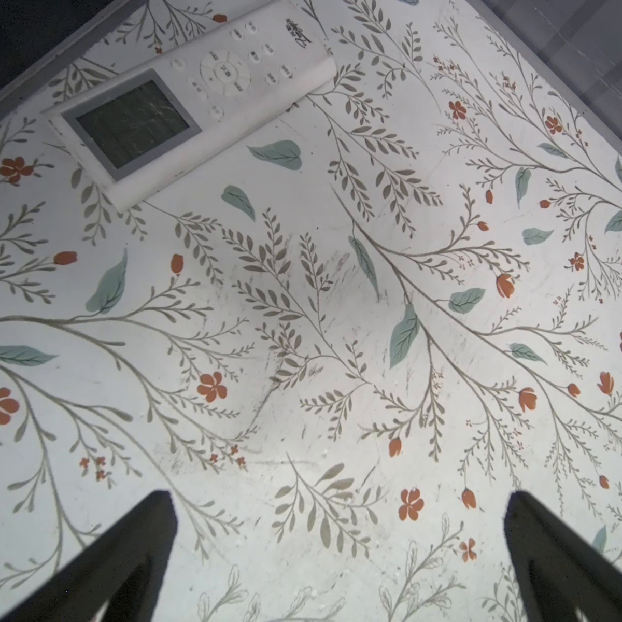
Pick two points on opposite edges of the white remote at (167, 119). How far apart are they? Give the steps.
True size ≈ 15.1 cm
Opposite edges: (79, 162), (322, 44)
Size in pixels = √((322 − 79)² + (162 − 44)²) = 270 px
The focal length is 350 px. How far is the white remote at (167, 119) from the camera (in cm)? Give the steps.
Depth = focal length × true size / size in pixels = 350 × 15.1 / 270 = 19.6 cm
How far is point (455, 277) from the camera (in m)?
0.23
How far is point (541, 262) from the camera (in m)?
0.26
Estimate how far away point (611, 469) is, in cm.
24.6
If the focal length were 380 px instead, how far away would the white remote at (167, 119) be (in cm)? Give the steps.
Depth = focal length × true size / size in pixels = 380 × 15.1 / 270 = 21.3 cm
